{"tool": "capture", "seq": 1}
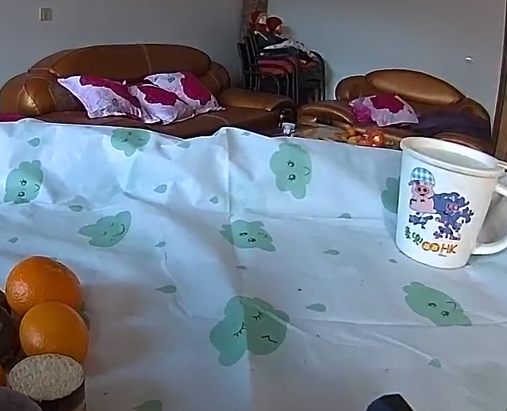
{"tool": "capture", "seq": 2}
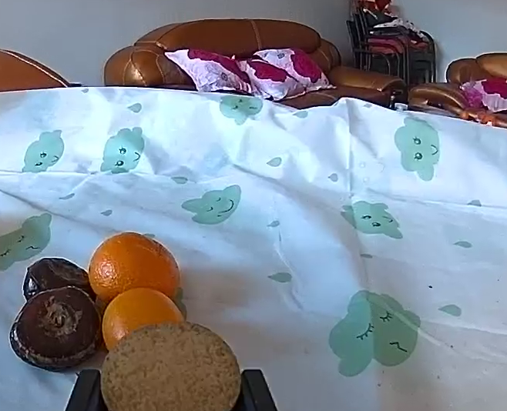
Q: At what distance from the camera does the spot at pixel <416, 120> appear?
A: ~0.43 meters.
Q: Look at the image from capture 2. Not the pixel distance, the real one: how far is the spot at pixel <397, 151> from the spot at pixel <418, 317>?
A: ~0.22 meters.
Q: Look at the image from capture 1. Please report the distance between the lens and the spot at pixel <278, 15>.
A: ~4.59 meters.
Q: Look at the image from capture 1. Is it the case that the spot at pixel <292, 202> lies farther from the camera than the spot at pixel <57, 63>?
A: Nope.
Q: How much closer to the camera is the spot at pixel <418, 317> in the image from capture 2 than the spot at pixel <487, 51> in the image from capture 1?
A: 3.48 meters.
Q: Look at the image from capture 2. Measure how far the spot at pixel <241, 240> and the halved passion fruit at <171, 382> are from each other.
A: ~0.22 meters.
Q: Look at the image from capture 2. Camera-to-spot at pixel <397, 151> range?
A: ~0.42 meters.
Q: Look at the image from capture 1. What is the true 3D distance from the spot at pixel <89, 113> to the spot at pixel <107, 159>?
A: ~2.10 meters.
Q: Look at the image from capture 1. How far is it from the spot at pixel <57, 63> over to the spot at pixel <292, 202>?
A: ~2.68 meters.
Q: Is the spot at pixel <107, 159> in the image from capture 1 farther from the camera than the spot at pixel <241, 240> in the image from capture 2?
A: Yep.
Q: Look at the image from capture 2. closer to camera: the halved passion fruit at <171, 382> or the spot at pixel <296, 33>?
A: The halved passion fruit at <171, 382>.
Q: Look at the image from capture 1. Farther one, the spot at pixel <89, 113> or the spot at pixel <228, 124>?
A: The spot at pixel <228, 124>.
